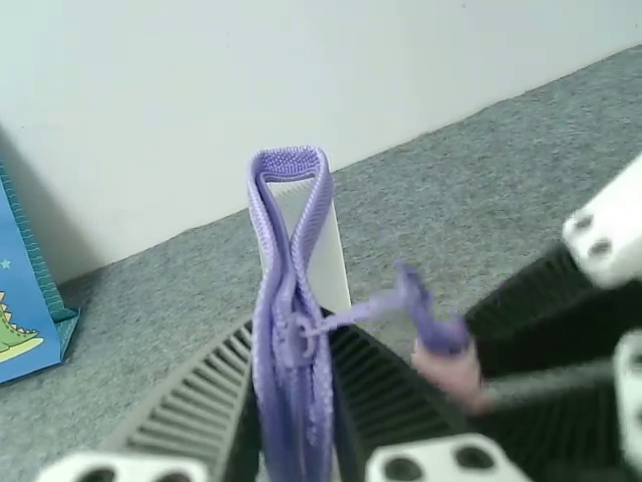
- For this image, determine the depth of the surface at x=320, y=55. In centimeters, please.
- 50.5 centimeters
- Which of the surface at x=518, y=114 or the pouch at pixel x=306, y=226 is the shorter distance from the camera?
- the pouch at pixel x=306, y=226
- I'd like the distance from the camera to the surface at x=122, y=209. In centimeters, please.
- 53.7 centimeters
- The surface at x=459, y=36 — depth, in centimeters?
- 53.6 centimeters
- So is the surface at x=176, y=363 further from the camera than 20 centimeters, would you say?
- yes
